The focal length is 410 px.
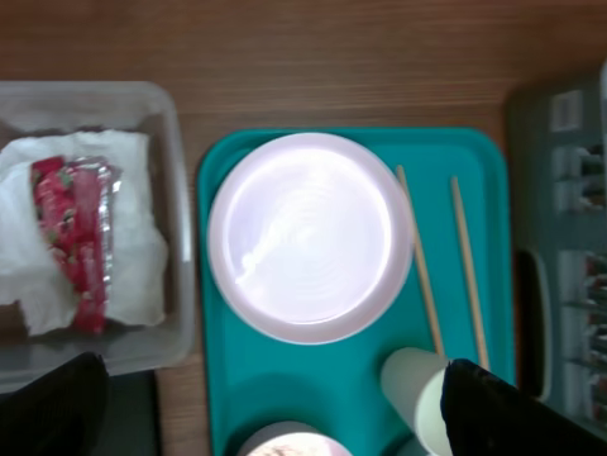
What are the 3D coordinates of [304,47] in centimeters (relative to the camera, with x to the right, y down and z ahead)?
(0.0, -16.9, 38.4)

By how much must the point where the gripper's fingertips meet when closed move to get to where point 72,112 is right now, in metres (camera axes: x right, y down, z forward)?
(-0.152, -0.114, 0.178)

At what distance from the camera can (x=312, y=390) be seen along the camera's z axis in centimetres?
38.5

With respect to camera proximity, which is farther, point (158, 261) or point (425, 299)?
point (425, 299)

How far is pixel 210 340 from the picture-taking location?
352 mm

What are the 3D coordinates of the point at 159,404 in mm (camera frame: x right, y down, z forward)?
(-125, 154, 349)

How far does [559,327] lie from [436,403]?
167 mm

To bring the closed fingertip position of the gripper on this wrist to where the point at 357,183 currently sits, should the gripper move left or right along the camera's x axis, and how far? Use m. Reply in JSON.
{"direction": "right", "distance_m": 0.057}

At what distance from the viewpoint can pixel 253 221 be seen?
36.2 cm

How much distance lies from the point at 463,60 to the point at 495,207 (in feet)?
0.505

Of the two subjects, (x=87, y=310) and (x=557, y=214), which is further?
(x=557, y=214)

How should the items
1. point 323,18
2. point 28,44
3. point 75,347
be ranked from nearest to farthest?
point 75,347
point 28,44
point 323,18

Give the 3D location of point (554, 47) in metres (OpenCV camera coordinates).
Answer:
(0.272, -0.196, 0.462)

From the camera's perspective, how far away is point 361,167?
38.3 centimetres

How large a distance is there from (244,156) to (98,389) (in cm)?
29.1

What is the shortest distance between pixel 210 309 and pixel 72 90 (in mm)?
200

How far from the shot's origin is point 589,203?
36.8 centimetres

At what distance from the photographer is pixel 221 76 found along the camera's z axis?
0.363 metres

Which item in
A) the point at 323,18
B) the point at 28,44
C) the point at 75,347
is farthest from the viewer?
the point at 323,18

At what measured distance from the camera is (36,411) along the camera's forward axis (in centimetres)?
6.5

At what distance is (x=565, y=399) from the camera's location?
40.2 centimetres

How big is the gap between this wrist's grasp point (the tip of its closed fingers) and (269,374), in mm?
297

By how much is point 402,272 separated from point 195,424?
233 mm

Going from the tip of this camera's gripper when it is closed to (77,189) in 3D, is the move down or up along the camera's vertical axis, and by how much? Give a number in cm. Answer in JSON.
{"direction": "up", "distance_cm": 6.3}

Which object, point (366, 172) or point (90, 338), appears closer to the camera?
point (90, 338)

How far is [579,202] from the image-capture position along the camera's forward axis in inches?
14.82

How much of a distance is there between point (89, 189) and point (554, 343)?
0.441m
